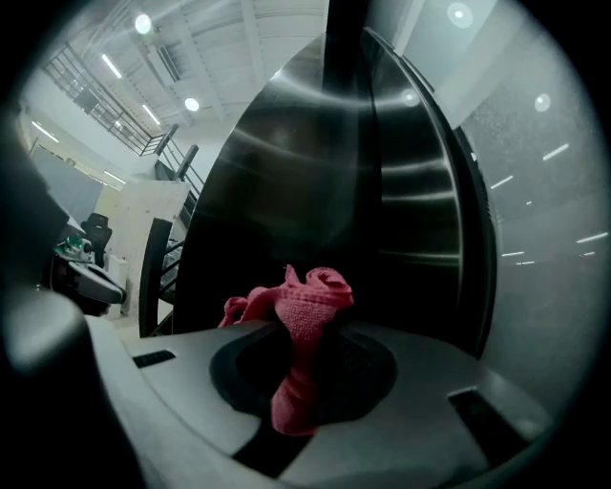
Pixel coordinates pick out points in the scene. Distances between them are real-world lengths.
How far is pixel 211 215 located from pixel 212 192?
0.092 ft

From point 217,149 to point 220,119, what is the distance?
172.7cm

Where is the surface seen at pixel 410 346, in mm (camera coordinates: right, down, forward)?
(50, 50, 51)

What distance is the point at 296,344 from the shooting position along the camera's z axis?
0.08 metres

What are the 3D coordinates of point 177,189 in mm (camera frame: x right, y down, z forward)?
(-1535, -617, 1318)

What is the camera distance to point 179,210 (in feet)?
4.22

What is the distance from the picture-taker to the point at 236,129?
0.528ft

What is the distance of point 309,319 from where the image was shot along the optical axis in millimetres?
87

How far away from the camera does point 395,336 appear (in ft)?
0.20

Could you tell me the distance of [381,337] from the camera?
0.211ft

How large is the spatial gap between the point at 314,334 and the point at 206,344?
6.5cm

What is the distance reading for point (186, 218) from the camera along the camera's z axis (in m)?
2.28

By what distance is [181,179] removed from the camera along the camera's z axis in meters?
2.34

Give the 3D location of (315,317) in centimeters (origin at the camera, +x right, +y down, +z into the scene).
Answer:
(0.6, 5.0, 8.8)

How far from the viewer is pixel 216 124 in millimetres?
3887

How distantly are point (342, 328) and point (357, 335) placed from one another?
0.01 m
